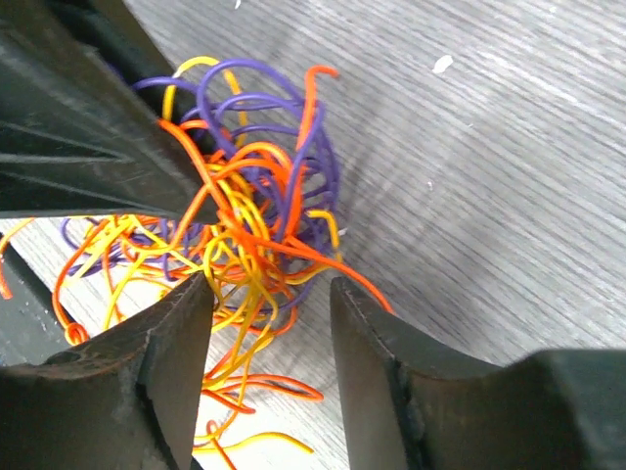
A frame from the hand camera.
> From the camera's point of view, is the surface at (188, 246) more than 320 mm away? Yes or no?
no
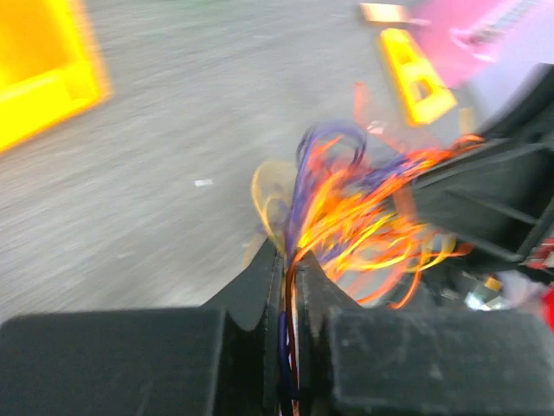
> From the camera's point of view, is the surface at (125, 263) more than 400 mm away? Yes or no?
no
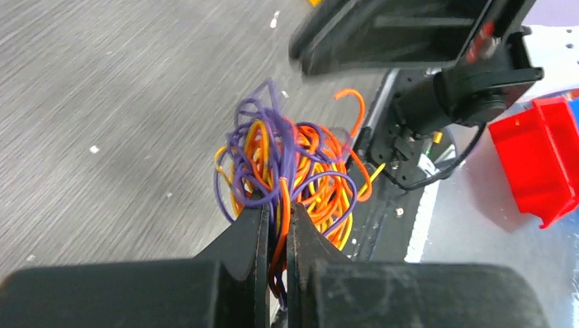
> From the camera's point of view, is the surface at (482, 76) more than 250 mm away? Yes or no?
yes
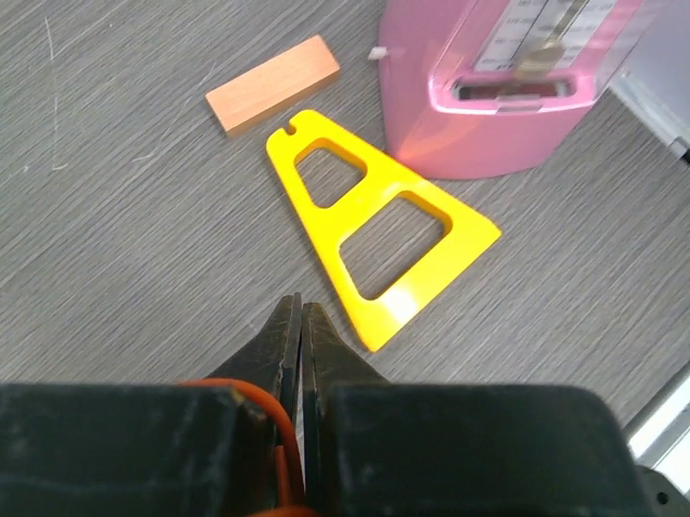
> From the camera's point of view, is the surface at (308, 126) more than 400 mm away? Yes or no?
no
